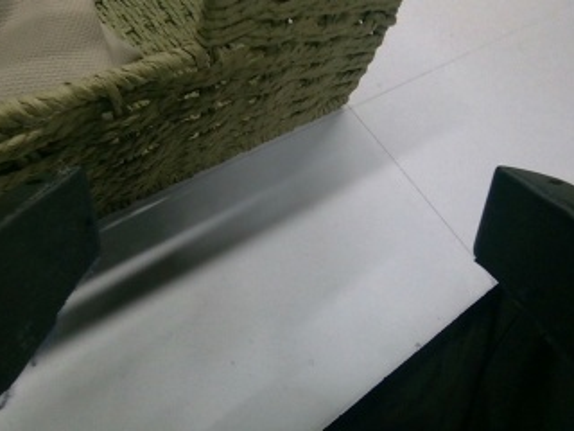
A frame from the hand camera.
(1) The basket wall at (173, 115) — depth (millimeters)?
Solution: 120
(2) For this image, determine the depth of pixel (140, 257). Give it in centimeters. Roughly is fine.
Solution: 15
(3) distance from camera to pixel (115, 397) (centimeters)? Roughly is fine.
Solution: 12
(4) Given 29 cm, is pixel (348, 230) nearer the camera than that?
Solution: Yep
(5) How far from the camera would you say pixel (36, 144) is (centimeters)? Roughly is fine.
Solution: 9
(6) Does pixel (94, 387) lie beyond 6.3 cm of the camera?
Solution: Yep
